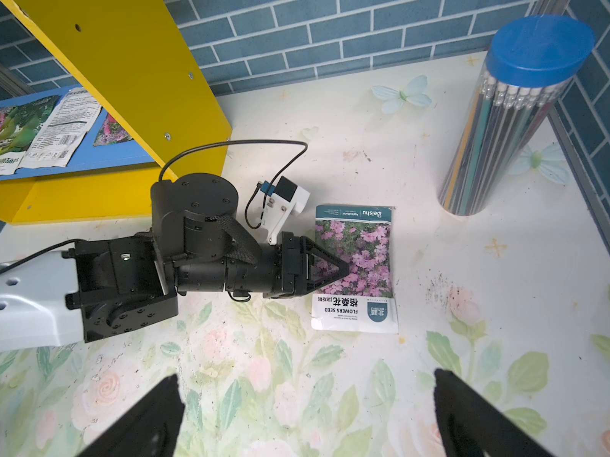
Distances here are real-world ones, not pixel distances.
Operator: What's the length of the vector from the spot at pixel (149, 245) to the spot at pixel (514, 290)?
Robot: ~16.4 in
Operator: Relative to the camera, is the spot at pixel (420, 400) nearer than the spot at pixel (370, 21)?
Robot: Yes
Operator: how far apart the spot at pixel (185, 91) and the spot at pixel (370, 21)
Robot: ~15.1 in
Operator: Is the spot at pixel (185, 91) more distant from the camera than 30 in?
Robot: No
Operator: please estimate depth for the spot at pixel (149, 245)
Robot: ~9.1 in
Operator: Seen from the camera, which is farther off, the spot at pixel (391, 30) or the spot at pixel (514, 290)?
Robot: The spot at pixel (391, 30)
Operator: Estimate the true distance between the spot at pixel (391, 30) and the spot at pixel (449, 65).
Robot: ~5.2 in
